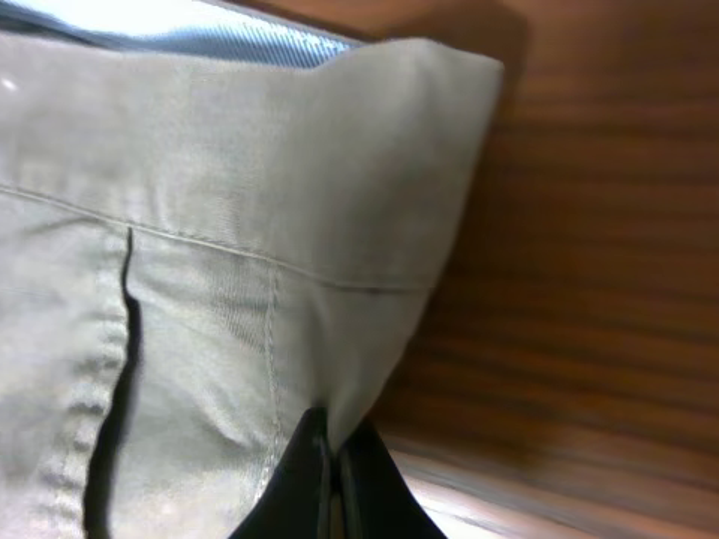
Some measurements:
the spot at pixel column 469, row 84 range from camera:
0.095 metres.
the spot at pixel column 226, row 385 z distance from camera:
0.133 metres.
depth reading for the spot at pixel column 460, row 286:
0.103 metres.
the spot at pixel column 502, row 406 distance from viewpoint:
0.101 metres.
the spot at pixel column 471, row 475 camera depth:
0.100 metres.
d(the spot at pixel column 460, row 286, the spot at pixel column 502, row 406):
0.026 metres.
